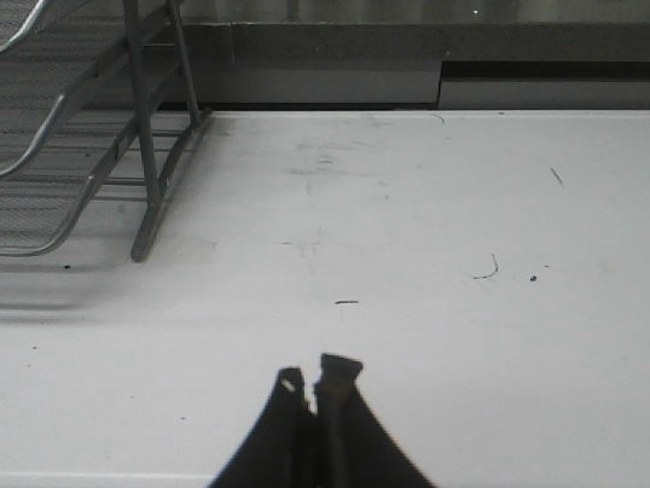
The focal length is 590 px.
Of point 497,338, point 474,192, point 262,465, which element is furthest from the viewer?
point 474,192

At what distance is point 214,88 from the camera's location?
665mm

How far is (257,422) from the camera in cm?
9.2

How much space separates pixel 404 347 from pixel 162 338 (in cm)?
14.5

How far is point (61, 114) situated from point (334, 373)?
290 millimetres

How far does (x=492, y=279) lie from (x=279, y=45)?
14.21 inches

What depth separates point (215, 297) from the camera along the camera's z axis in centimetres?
39.2

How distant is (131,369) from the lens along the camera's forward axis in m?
0.336

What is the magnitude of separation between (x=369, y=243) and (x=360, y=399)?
1.167 feet

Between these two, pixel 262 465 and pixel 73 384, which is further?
pixel 73 384

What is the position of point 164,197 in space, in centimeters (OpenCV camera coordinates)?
(-13.7, -4.0, 50.6)

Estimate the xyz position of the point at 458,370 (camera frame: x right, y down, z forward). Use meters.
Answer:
(0.075, 0.071, 0.338)

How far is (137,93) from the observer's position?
432 mm

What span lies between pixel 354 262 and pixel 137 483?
0.691 ft

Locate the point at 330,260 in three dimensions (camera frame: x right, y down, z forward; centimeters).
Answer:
(0.4, 1.2, 43.0)

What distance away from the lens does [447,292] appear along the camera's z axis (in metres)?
0.398

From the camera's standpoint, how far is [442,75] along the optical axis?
2.162 ft

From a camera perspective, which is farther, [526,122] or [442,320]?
[526,122]

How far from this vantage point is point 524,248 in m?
0.445

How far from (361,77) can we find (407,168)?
155mm

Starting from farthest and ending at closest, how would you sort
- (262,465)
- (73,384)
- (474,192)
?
(474,192) → (73,384) → (262,465)

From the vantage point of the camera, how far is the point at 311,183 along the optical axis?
532 millimetres

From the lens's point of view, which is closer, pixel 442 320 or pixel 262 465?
pixel 262 465
